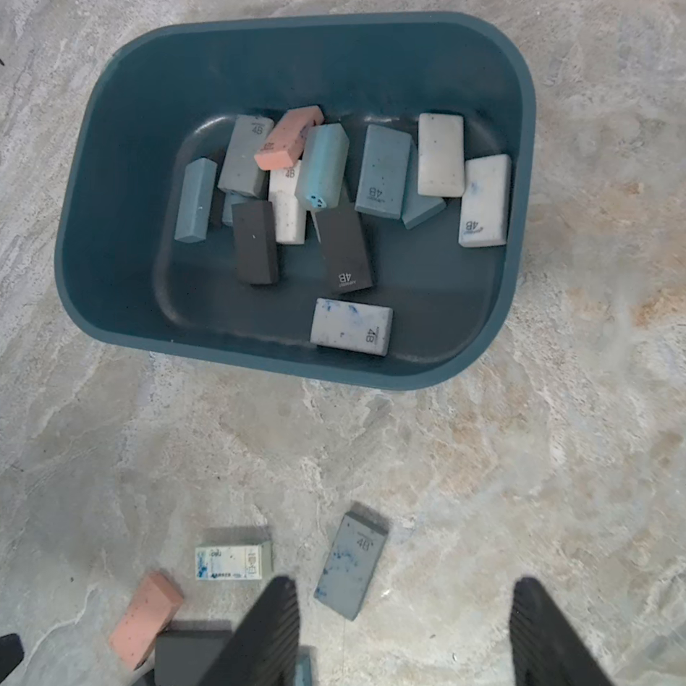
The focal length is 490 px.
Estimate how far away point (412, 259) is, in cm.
27.7
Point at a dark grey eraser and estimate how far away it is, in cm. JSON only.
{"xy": [253, 217], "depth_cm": 28.0}
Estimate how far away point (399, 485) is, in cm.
26.5
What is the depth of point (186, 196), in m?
0.292
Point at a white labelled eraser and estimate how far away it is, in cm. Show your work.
Pixel: (349, 325)
Opposite edges: (313, 319), (390, 332)
Apparent size = √((390 − 313)² + (332 − 319)²) = 78 px
Physical size ≈ 4.5 cm
Distance from the camera = focal length × physical size / apparent size = 490 × 4.5 / 78 = 28.3 cm
